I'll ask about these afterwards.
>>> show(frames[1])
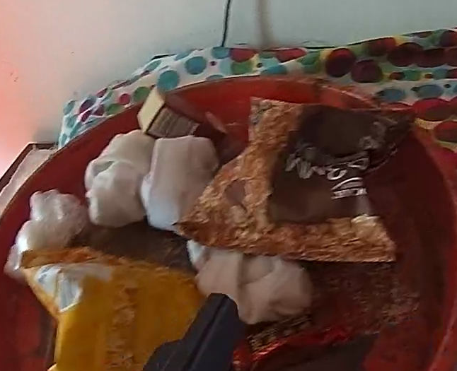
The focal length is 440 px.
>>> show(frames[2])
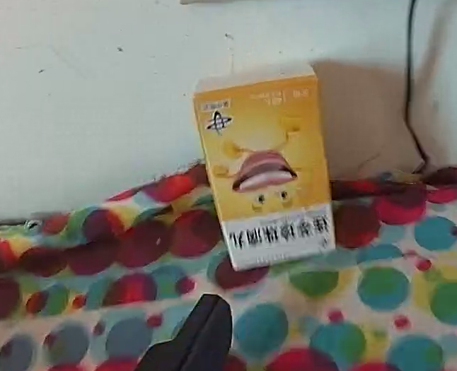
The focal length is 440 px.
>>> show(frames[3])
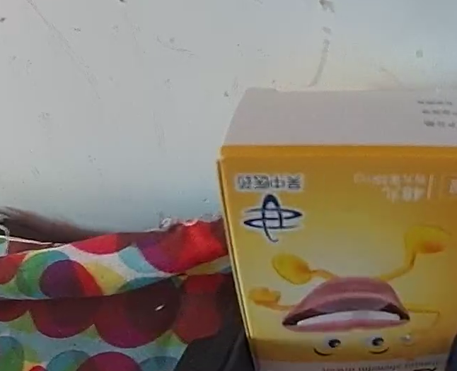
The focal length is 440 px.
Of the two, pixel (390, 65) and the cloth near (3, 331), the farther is the cloth near (3, 331).
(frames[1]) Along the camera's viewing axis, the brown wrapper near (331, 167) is nine inches out.
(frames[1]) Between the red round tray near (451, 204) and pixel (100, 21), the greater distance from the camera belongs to pixel (100, 21).
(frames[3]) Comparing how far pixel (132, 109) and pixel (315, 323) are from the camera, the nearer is pixel (315, 323).
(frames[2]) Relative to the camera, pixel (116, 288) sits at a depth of nine inches.
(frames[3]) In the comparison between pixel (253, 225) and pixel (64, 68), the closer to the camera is pixel (253, 225).
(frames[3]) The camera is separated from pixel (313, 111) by three inches.
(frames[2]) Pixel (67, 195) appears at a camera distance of ten inches.
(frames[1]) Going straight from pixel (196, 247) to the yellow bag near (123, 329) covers three inches.
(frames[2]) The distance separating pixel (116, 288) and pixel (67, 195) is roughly three inches.
